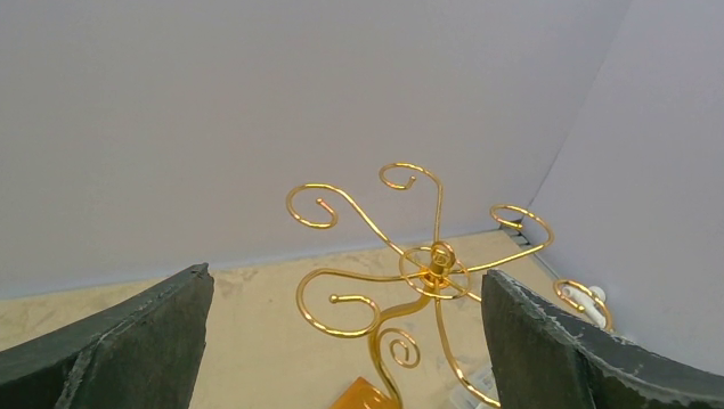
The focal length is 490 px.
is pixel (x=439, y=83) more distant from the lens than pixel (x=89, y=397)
yes
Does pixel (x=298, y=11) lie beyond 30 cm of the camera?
yes
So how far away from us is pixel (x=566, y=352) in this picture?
8.6 cm
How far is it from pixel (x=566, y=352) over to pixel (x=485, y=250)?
91.5 cm
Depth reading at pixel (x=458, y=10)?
67.6 cm
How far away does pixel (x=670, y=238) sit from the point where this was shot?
79.4 cm
